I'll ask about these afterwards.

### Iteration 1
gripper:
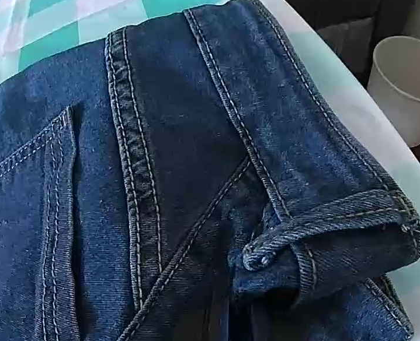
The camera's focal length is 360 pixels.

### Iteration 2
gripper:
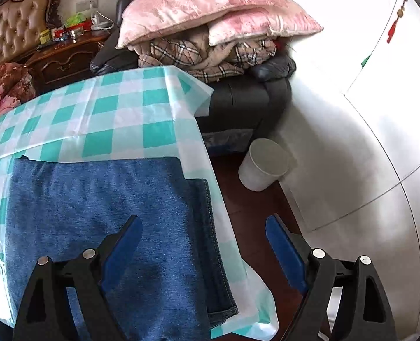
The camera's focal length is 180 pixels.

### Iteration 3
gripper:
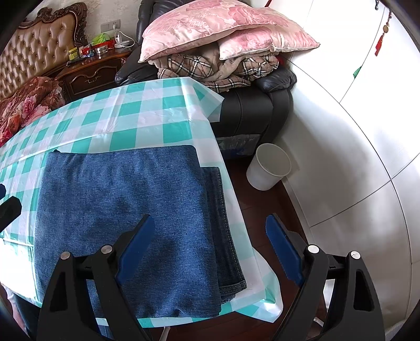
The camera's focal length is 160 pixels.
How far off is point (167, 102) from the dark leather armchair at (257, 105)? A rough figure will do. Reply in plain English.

That's roughly 494mm.

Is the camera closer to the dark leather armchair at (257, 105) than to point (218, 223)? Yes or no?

no

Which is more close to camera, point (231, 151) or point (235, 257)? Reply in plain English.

Point (235, 257) is closer to the camera.

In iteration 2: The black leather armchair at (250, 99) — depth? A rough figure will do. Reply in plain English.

Looks like 705mm.

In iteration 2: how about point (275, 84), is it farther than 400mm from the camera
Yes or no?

yes

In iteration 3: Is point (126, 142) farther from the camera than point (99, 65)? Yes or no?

no

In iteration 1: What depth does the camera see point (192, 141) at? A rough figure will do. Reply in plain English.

The camera is 161mm from point (192, 141).

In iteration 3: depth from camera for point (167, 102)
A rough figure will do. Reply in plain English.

That's 361mm.

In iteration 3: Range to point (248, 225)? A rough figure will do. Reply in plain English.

It's 901mm away.

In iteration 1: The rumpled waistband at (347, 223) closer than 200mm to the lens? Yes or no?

yes

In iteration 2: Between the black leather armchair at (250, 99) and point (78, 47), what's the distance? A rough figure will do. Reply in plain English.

971mm

